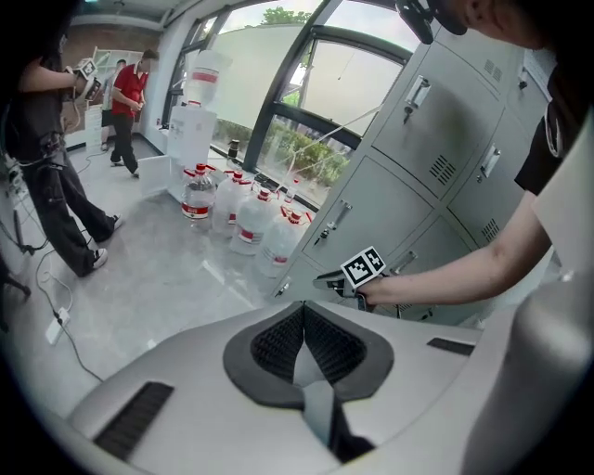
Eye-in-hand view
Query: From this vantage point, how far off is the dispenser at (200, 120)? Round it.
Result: I'd estimate 29 inches.
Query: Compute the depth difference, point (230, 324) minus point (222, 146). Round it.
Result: Just about -54 inches.
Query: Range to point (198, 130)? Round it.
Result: Depth: 31 inches.
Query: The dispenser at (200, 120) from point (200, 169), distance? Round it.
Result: That's roughly 18 inches.
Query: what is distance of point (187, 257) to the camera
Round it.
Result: 32 inches, roughly.
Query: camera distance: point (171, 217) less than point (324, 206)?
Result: no
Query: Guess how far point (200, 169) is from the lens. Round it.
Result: About 30 inches.
